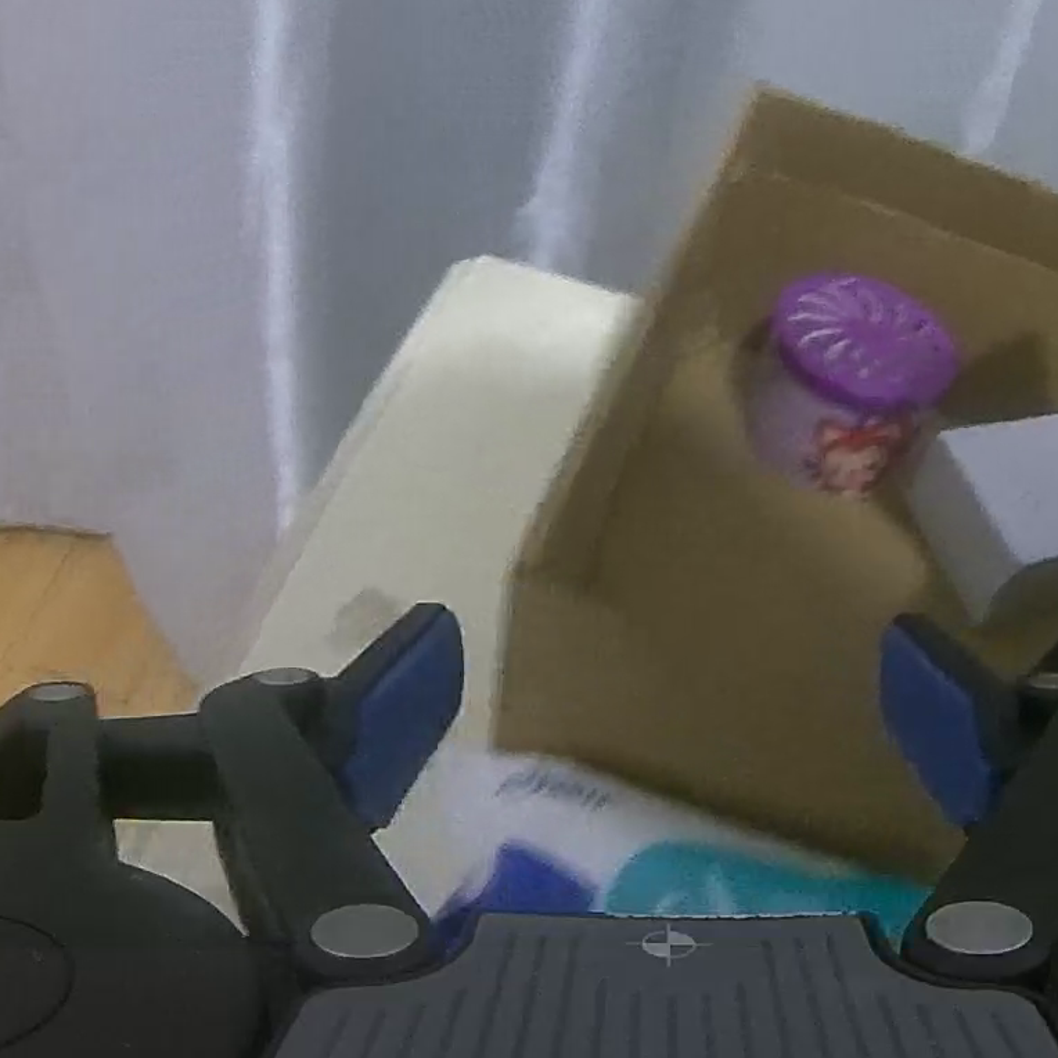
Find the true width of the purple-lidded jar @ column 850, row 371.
Roughly 6.0 cm.

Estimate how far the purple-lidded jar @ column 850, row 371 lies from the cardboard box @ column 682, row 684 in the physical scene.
Roughly 17.6 cm.

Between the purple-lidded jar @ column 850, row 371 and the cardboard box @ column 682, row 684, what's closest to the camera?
The cardboard box.

